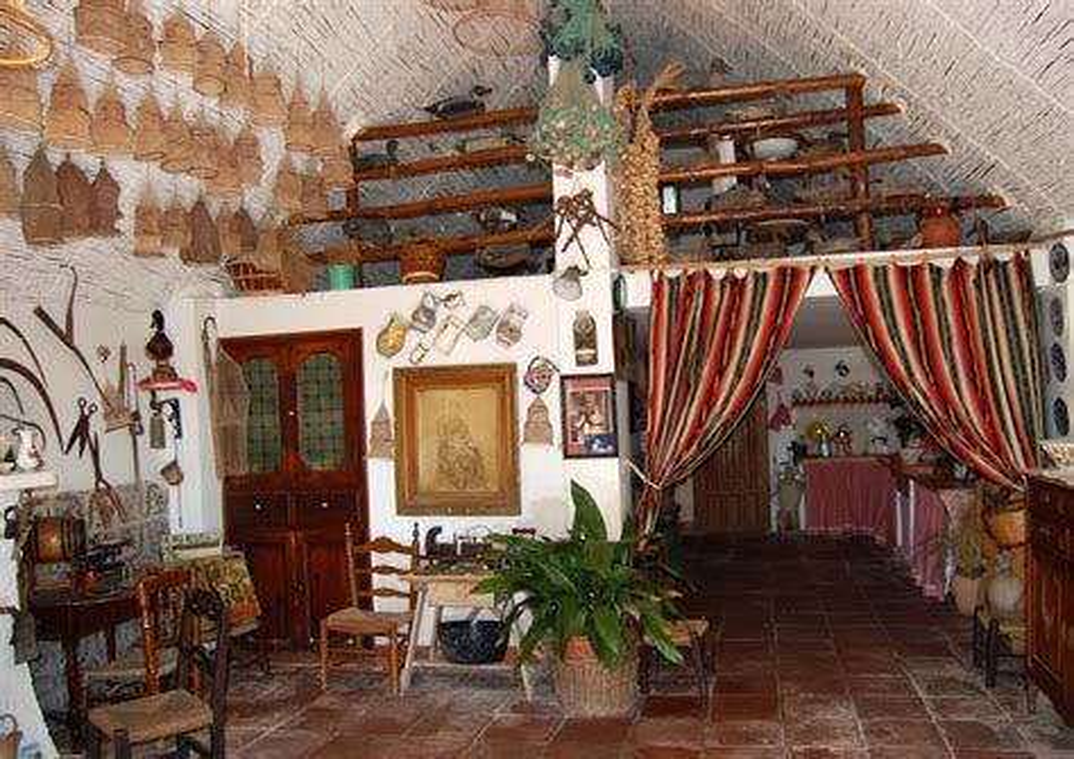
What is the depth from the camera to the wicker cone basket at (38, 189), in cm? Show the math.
Edges: (39, 145), (51, 244)
Physical size across the line of sight ≈ 38.6 cm
Size in pixels = √((51 − 39)² + (244 − 145)²) = 100 px
Focal length ≈ 970 px
Distance from the camera = focal length × physical size / size in pixels = 970 × 38.6 / 100 = 374.4 cm
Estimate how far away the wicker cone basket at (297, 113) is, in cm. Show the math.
Edges: (299, 81), (298, 152)
Physical size across the line of sight ≈ 30.5 cm
Size in pixels = √((299 − 298)² + (152 − 81)²) = 71 px
Distance from the camera = focal length × physical size / size in pixels = 970 × 30.5 / 71 = 416.7 cm
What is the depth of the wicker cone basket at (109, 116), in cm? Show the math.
Edges: (111, 77), (117, 156)
Physical size across the line of sight ≈ 30.1 cm
Size in pixels = √((117 − 111)² + (156 − 77)²) = 79 px
Distance from the camera = focal length × physical size / size in pixels = 970 × 30.1 / 79 = 369.6 cm
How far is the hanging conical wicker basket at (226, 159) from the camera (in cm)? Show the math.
Edges: (220, 127), (229, 199)
Physical size across the line of sight ≈ 32.2 cm
Size in pixels = √((229 − 220)² + (199 − 127)²) = 73 px
Distance from the camera = focal length × physical size / size in pixels = 970 × 32.2 / 73 = 427.9 cm
